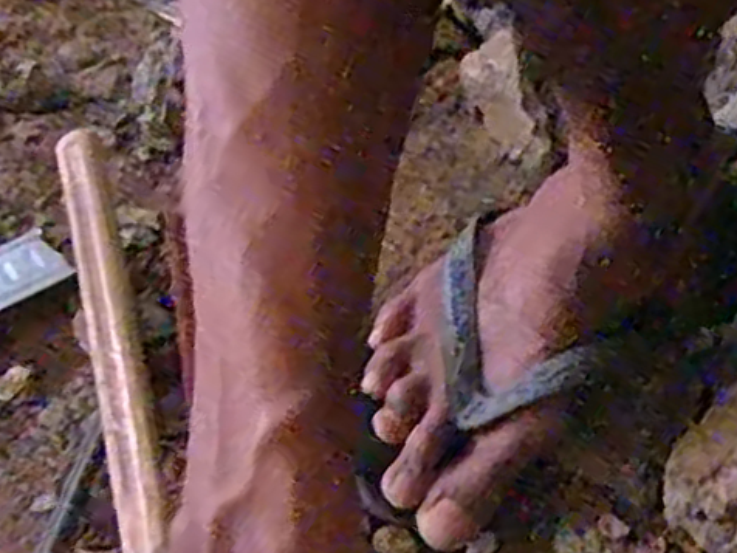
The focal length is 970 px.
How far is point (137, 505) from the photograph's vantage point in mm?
407

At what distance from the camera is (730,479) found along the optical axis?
41.7 centimetres

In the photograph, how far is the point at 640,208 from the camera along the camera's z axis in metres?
0.44

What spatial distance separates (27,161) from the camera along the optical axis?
60.7cm

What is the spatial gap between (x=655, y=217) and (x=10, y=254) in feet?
1.10

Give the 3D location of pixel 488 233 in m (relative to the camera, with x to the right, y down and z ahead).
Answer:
(0.061, -0.022, 0.492)

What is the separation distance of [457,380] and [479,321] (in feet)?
0.10

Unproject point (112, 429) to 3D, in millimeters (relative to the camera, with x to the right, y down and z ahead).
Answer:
(-115, 69, 430)

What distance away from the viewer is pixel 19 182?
23.40 inches

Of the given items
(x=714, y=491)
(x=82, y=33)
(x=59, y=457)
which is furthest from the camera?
(x=82, y=33)

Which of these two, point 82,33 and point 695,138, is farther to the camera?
point 82,33

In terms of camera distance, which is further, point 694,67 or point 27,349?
point 27,349

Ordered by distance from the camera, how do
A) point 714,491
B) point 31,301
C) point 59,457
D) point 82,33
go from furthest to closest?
1. point 82,33
2. point 31,301
3. point 59,457
4. point 714,491

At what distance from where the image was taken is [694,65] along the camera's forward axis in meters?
0.42

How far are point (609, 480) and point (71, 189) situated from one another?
1.027 feet

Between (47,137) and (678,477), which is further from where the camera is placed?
(47,137)

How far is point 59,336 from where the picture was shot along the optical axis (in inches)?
19.64

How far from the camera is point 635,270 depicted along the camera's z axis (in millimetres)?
440

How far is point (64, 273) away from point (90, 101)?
0.17 metres

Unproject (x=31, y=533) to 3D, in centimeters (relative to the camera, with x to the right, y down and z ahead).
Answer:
(-15.3, 11.7, 43.4)

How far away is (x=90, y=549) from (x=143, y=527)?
33 millimetres

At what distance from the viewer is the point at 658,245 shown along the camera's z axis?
1.459 ft

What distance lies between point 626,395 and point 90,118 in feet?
1.28
